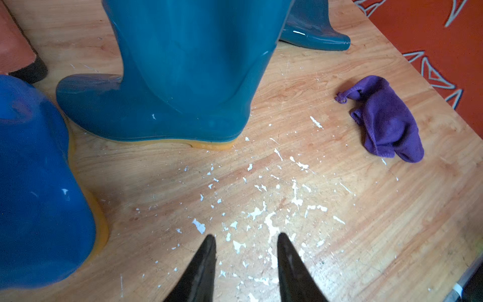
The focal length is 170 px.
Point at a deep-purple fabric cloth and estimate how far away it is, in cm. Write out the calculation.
Position in the image: (385, 115)
Edges: (358, 82), (407, 161)
Size in the image = √((407 − 358)² + (161 − 82)²) = 93 px
Real size ≈ 16.5 cm
Depth = focal length × real size ÷ size in the image = 170 × 16.5 ÷ 93 = 30.2 cm
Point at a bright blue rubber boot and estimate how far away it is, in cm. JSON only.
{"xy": [309, 32], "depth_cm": 36.8}
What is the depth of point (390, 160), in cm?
31.0
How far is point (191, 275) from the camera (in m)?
0.07
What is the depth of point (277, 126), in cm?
29.5
